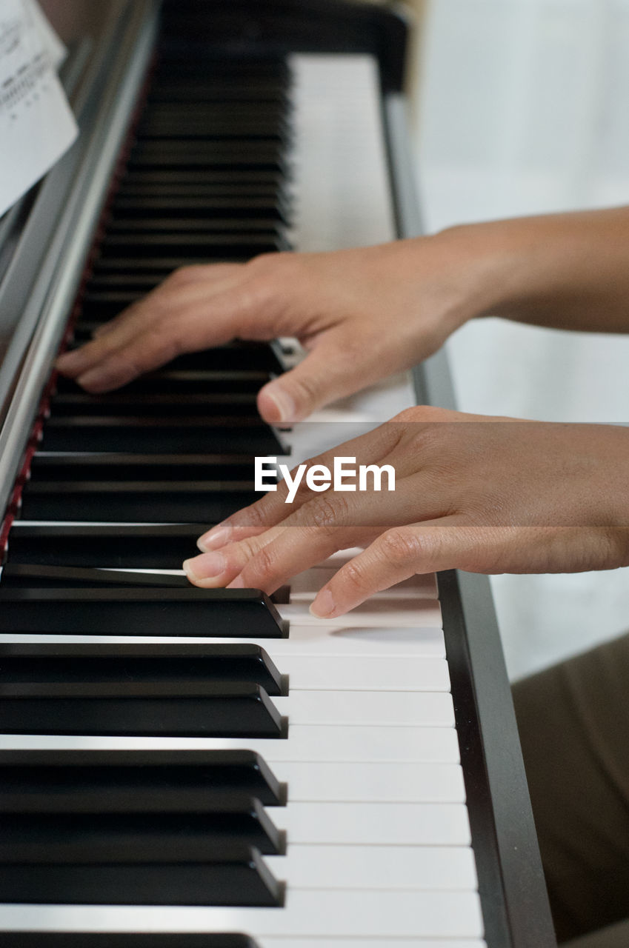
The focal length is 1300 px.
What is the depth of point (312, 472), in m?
0.451
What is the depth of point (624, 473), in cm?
44.0
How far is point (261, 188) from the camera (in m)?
0.620
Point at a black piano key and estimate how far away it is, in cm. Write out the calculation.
Location: (161, 435)
Edges: (44, 433), (278, 439)
Apparent size = √((278 - 44)² + (439 - 433)²) = 234 px
Physical size ≈ 8.7 cm
Distance from the camera = focal length × physical size / apparent size = 1300 × 8.7 / 234 = 48.3 cm
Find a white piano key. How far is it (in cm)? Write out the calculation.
Location: (348, 745)
Edges: (198, 743), (456, 745)
Apparent size = √((456 - 198)² + (745 - 743)²) = 258 px
Physical size ≈ 7.8 cm
Distance from the camera = focal length × physical size / apparent size = 1300 × 7.8 / 258 = 39.3 cm
